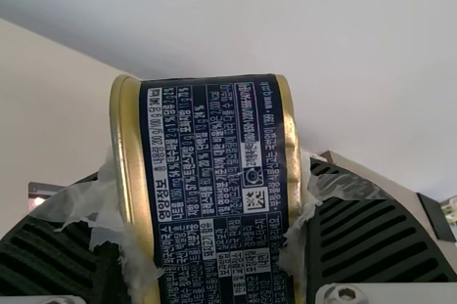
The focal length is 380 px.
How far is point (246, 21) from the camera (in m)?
0.58
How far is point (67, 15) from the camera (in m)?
0.51
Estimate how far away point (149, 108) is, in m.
0.10
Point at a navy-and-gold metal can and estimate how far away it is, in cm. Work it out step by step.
Location: (207, 149)
Opposite edges: (134, 233), (299, 212)
Span in the image = sqrt((299 - 134)**2 + (233 - 212)**2) = 166 px
Real span ~ 4.3 cm
Distance from the camera = focal length * real span / span in the image = 380 * 4.3 / 166 = 9.8 cm
